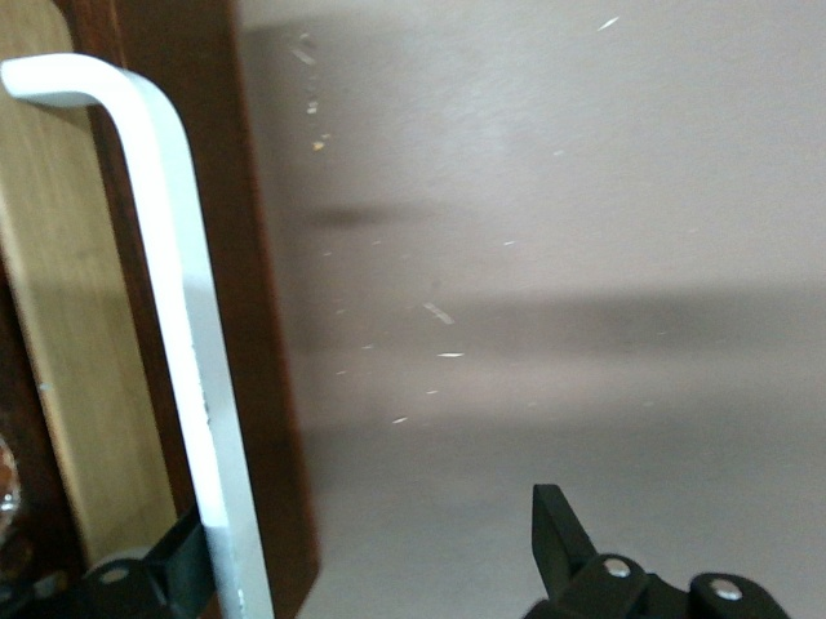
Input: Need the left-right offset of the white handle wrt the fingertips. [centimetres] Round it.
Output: 7 left
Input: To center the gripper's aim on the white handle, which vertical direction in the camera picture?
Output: up
